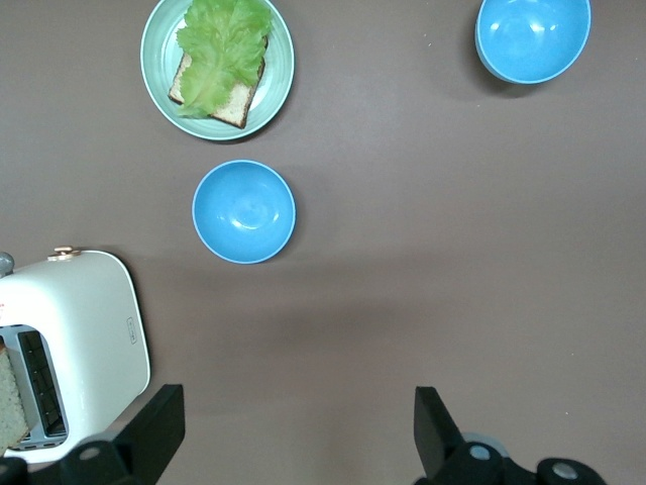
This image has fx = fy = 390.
**Question:** In the photo, does the blue bowl at column 243, row 202 appear to the left of the hand? (Y/N)
**Answer:** Y

**Question:** would 470 millimetres of forward travel leave the gripper short of the toaster
(Y/N)
**Answer:** N

**Question:** You're trying to reach the toaster. Move left or right?
**Answer:** Measured against the claw, the toaster lies left.

**Question:** Forward gap along the gripper's axis between gripper tips and the blue bowl at column 243, row 202, in millimetres?
**Answer:** Counting only the direction the gripper points, the blue bowl at column 243, row 202 is ahead of the jaw tips by 393 millimetres.

